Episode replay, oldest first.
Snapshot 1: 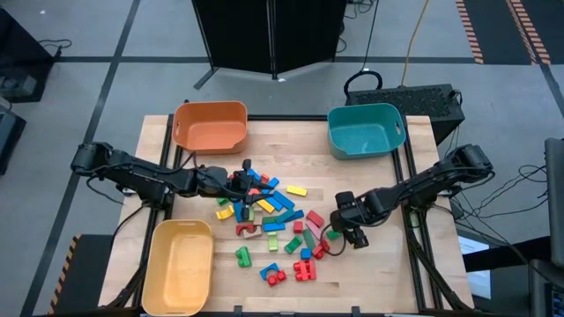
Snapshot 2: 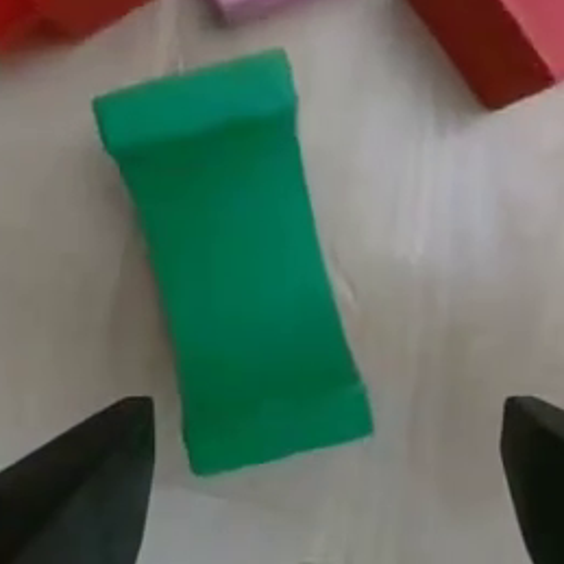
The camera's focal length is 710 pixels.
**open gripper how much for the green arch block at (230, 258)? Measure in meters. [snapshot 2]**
0.027

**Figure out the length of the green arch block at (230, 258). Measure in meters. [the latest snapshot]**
0.062

